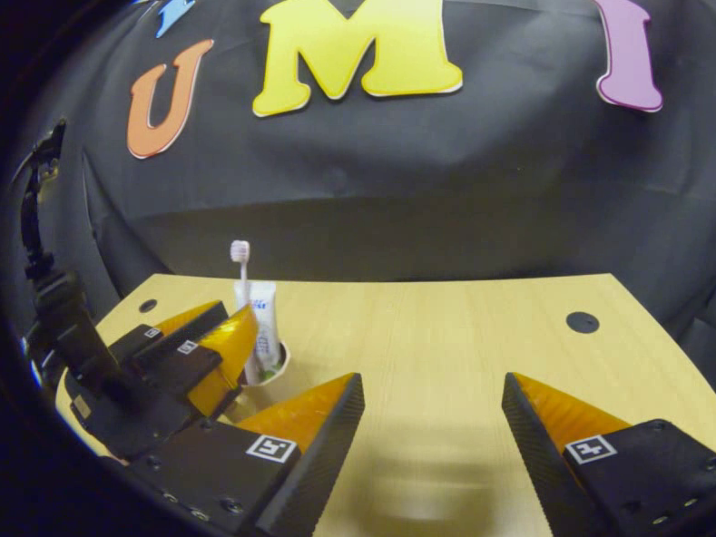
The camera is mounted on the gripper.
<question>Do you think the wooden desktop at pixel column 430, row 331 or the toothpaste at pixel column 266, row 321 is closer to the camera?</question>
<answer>the toothpaste</answer>
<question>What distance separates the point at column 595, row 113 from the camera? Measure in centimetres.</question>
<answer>28.5 cm</answer>
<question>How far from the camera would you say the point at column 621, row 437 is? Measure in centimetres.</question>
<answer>5.0 cm</answer>
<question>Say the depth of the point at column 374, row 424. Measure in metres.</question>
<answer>0.280 m</answer>
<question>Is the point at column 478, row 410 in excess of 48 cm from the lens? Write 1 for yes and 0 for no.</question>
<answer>0</answer>
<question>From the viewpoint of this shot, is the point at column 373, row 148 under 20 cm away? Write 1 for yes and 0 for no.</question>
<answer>0</answer>
